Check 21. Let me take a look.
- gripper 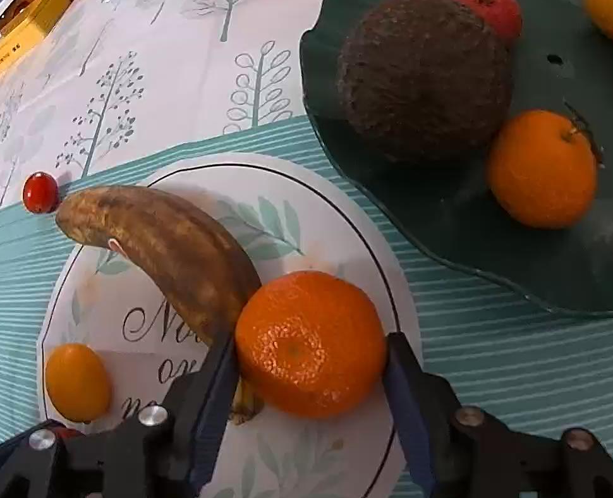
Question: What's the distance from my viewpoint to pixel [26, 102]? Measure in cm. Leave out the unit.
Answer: 33

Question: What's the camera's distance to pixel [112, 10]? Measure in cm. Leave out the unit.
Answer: 34

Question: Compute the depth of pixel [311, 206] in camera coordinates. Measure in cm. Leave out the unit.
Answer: 16

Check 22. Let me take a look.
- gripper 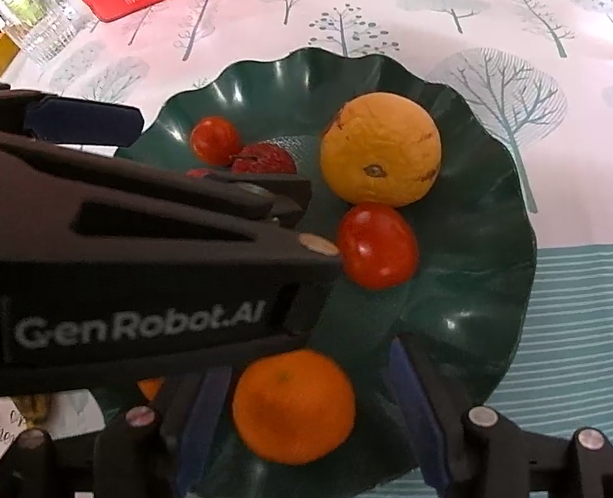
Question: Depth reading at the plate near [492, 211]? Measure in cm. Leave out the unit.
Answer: 16

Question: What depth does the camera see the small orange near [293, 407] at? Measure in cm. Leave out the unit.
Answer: 12

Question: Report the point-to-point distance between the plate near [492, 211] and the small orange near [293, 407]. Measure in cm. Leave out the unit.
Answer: 12

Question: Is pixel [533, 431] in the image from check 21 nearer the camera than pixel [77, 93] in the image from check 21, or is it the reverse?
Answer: pixel [533, 431] in the image from check 21

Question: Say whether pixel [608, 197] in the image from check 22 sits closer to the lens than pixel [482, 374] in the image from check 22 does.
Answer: No

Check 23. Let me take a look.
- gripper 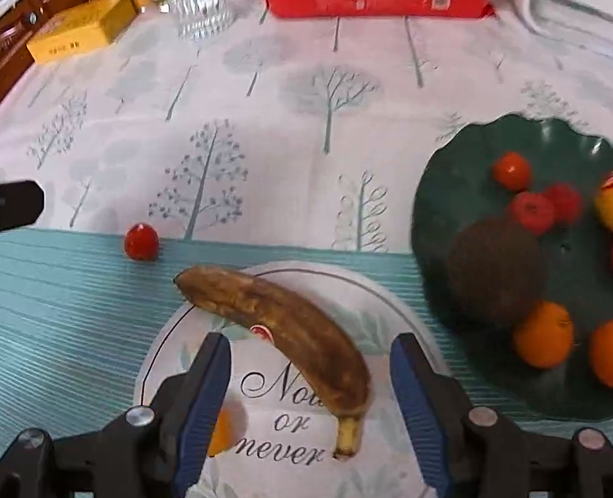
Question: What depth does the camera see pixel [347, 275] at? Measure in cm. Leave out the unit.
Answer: 26

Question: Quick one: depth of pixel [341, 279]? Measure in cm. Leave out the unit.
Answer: 26

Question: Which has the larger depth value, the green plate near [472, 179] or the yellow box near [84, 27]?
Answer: yellow box

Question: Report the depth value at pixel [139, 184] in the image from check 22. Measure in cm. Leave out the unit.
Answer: 6

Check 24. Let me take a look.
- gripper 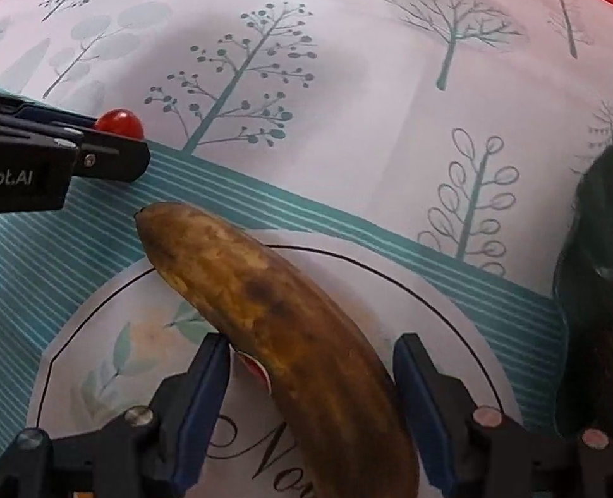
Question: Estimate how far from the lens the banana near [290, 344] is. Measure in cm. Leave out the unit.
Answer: 10

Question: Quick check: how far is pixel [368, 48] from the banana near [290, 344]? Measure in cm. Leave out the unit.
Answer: 17

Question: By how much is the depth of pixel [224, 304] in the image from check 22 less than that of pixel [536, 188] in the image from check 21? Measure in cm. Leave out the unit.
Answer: 4

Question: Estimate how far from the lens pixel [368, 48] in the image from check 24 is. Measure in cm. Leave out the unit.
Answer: 19

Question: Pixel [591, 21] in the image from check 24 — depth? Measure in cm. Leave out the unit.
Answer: 21

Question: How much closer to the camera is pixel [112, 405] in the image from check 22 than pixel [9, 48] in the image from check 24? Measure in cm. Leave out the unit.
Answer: 7

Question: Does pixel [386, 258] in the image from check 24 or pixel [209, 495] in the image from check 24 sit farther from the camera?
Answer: pixel [386, 258] in the image from check 24

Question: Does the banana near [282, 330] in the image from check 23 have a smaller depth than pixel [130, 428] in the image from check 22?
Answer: No

